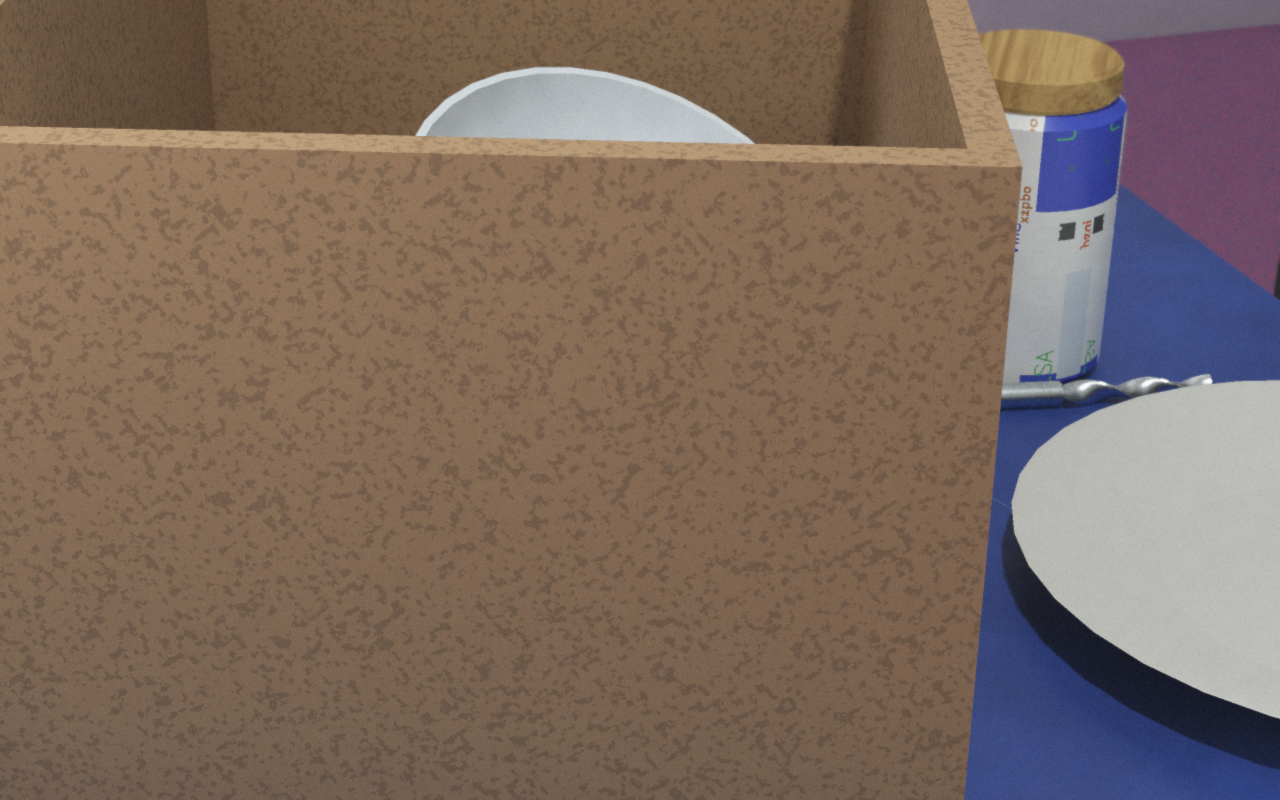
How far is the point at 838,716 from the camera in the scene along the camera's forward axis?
0.634 meters

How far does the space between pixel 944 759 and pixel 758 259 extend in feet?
0.528

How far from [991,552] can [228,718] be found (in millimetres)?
311

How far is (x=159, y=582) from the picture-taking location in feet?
2.042

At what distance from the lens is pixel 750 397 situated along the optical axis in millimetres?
591

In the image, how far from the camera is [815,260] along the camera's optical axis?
22.59 inches

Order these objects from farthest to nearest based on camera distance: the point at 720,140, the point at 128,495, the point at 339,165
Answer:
the point at 720,140 → the point at 128,495 → the point at 339,165

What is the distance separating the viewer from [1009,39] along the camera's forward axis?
3.070ft

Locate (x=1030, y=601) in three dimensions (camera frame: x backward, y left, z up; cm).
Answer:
(-80.0, -13.7, -7.1)

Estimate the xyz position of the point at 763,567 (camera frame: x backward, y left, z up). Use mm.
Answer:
(-614, -33, -45)

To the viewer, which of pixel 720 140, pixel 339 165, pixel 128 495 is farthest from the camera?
pixel 720 140

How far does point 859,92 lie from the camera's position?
95.8 centimetres

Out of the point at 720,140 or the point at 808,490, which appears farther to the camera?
the point at 720,140

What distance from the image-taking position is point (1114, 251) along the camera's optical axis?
3.576ft

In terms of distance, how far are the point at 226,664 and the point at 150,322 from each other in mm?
105

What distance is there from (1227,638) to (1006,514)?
111 millimetres

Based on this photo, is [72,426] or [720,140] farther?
[720,140]

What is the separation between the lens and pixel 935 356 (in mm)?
584

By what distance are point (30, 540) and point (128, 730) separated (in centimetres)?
6.5

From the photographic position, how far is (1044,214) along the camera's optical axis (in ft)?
2.986

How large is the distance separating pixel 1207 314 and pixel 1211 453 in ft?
0.526

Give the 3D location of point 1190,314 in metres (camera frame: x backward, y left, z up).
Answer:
(-1.024, -0.248, 0.038)

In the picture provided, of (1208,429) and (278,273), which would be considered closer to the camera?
(278,273)
